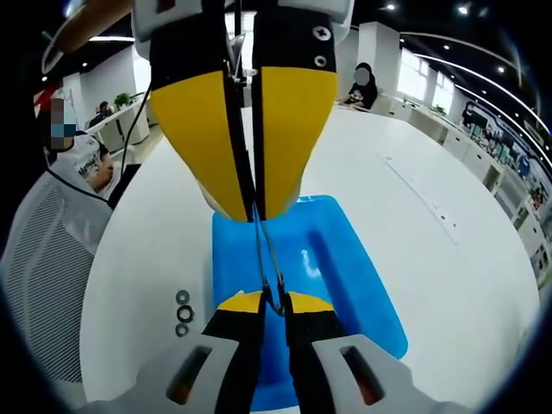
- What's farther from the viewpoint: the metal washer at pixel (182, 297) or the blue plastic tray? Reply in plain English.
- The blue plastic tray, by depth.
